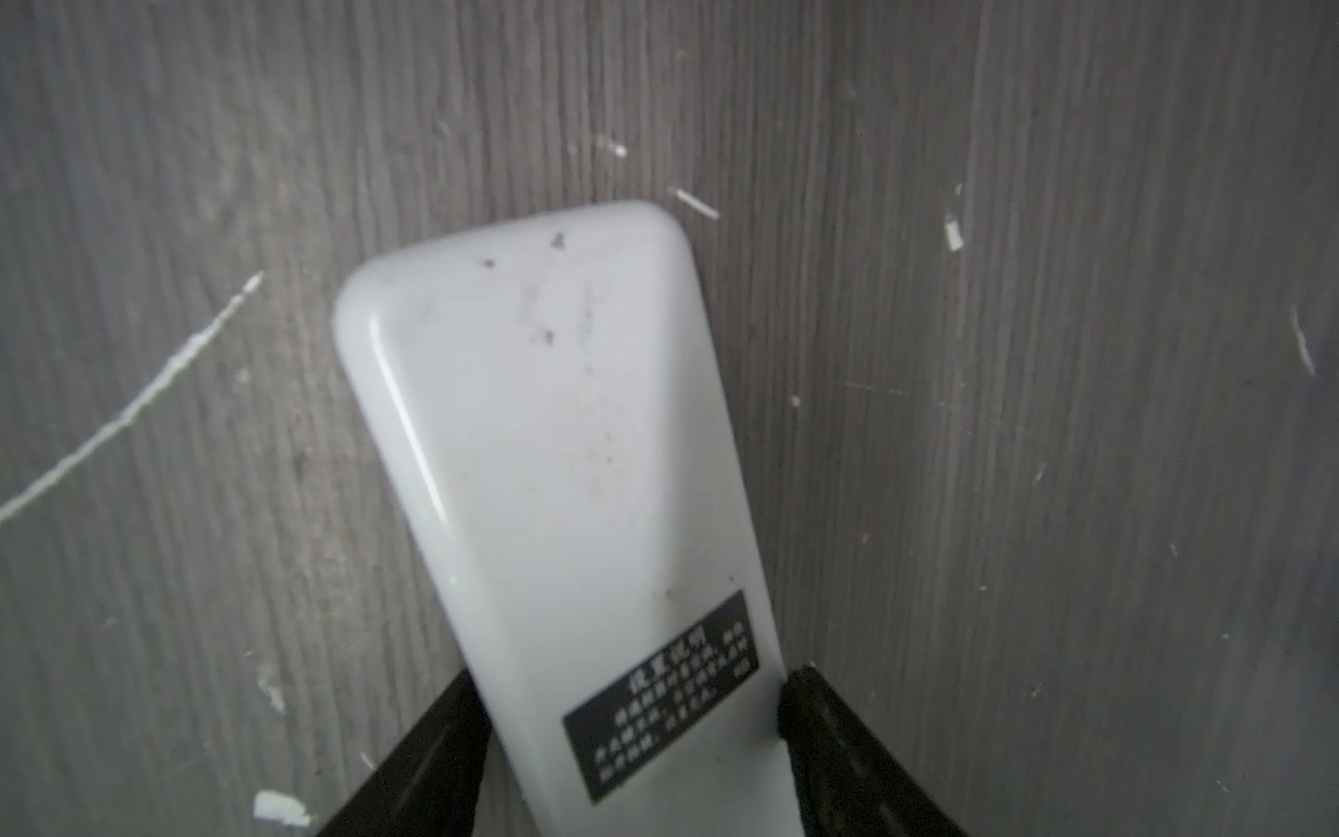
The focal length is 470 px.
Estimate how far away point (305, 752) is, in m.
0.093
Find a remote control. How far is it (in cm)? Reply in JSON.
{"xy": [565, 450], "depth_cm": 6.8}
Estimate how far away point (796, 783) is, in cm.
8.9
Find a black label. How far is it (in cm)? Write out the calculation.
Pixel: (662, 695)
Edges: (577, 762), (752, 634)
Apparent size = sqrt((752 - 577)**2 + (762 - 634)**2) = 217 px
Physical size ~ 3.4 cm
Distance = focal length * physical size / apparent size = 470 * 3.4 / 217 = 7.4 cm
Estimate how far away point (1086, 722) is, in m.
0.139
